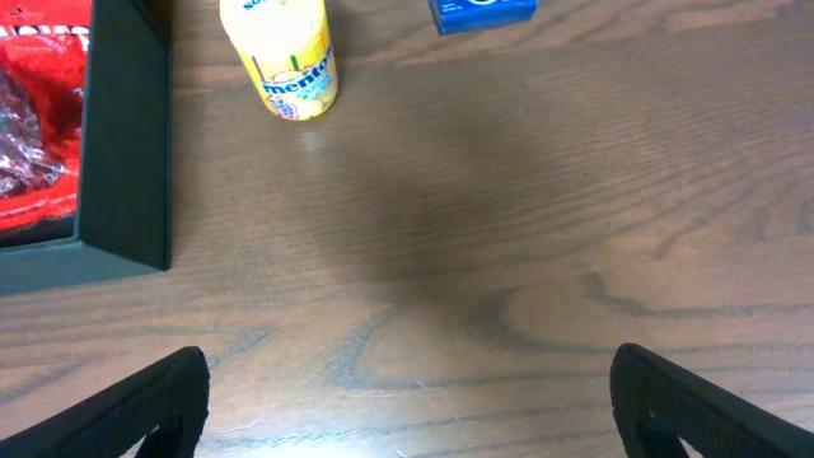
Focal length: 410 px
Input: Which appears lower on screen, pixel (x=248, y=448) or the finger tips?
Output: pixel (x=248, y=448)
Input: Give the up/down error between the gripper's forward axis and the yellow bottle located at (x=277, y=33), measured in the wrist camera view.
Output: up 2.9 inches
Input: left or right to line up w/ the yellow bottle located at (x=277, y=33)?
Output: left
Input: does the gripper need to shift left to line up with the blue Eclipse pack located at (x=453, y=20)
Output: no
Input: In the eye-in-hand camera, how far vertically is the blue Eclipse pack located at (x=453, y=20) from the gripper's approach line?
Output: up 3.3 inches
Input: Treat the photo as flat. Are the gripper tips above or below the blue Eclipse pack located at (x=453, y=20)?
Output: below
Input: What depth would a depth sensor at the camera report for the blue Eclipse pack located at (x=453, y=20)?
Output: roughly 12.1 inches
